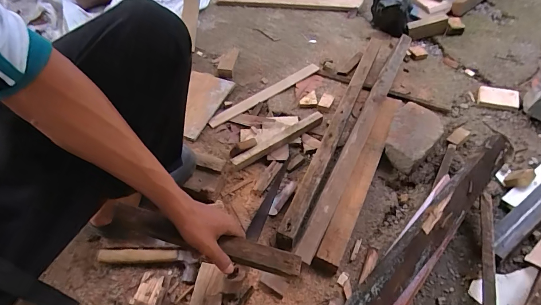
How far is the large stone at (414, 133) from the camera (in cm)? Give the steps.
Edges: (433, 112), (393, 166)
True span ≈ 19.0 cm
Span in the image = sqrt((433 - 393)^2 + (166 - 112)^2) = 67 px
Focal length ≈ 330 px
Distance = focal length * true span / span in the image = 330 * 19.0 / 67 = 93.6 cm
